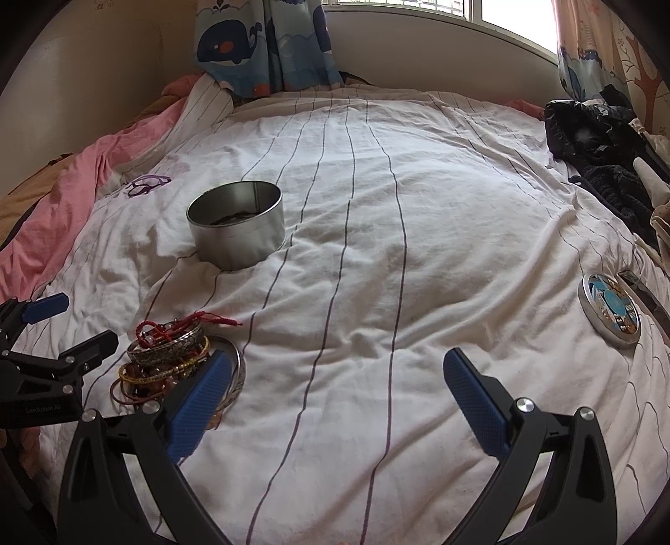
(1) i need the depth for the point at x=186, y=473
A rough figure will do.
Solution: 93 millimeters
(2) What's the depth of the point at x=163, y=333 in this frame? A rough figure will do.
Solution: 159 millimeters
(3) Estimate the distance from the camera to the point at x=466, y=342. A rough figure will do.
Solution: 160 millimeters
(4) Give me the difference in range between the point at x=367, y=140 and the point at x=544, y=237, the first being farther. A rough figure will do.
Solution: 249 millimeters
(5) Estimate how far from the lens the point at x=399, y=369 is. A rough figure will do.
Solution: 154 millimeters
